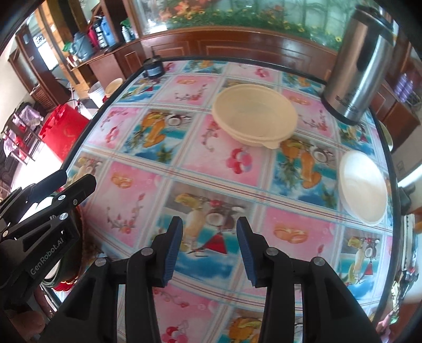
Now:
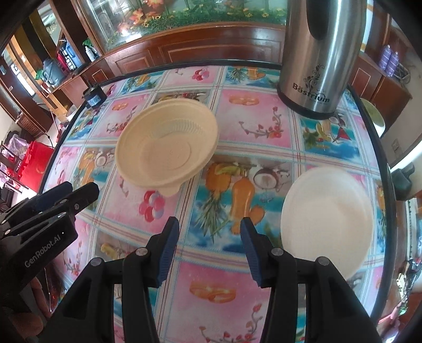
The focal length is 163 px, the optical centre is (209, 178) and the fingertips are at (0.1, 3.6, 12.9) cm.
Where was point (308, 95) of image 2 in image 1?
[345, 106]
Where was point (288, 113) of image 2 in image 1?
[329, 116]
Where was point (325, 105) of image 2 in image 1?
[354, 115]
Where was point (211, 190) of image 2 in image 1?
[286, 156]
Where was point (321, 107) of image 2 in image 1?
[351, 116]
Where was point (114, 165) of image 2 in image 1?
[193, 125]
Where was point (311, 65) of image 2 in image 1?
[351, 86]
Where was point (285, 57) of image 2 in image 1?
[333, 76]
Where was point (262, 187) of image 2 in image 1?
[318, 160]
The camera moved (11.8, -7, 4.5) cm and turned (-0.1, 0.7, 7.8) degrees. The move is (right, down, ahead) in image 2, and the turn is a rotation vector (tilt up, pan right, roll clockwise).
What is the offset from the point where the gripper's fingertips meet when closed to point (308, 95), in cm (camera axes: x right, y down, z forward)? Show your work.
Same point in image 1: (345, 106)
Lens distortion: too large to triangulate
Depth ≈ 19.5 cm
Right of the camera ≈ 15.4 cm
Down from the camera ≈ -13.0 cm
From the fingertips = (right, down, depth) − fingertips = (15.4, -13.0, 19.5) − (0.1, 3.6, 12.9) = (15.3, -16.6, 6.6) cm
Between the fingers? no
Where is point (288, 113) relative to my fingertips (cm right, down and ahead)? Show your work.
Same point in image 1: (329, 116)
Lens distortion: too large to triangulate
Depth ≈ 24.0 cm
Right of the camera ≈ 13.5 cm
Down from the camera ≈ -11.2 cm
From the fingertips = (right, down, depth) − fingertips = (13.5, -11.2, 24.0) − (0.1, 3.6, 12.9) = (13.4, -14.8, 11.1) cm
Between the fingers? no
